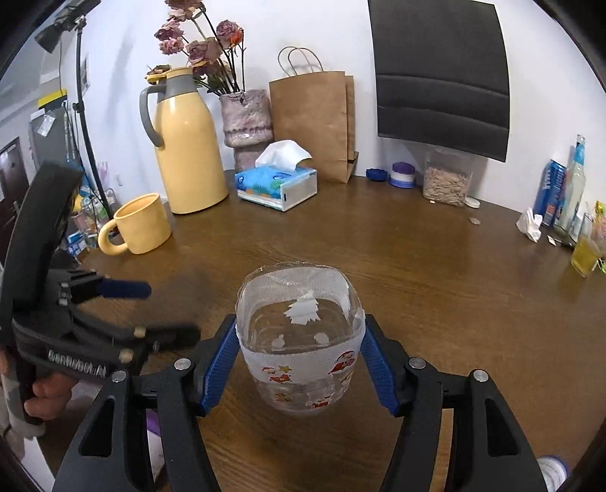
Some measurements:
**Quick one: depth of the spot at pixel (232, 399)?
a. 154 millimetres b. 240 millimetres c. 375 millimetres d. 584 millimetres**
a.

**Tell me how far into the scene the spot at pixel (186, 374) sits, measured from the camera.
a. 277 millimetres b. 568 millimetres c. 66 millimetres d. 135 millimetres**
c.

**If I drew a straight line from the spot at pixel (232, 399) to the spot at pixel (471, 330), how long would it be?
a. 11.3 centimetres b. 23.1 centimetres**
b.

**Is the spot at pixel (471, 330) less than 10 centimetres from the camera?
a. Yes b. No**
b.

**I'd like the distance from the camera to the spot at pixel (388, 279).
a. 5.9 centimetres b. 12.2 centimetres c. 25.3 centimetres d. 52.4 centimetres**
c.

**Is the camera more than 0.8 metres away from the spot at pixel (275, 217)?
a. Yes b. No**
b.

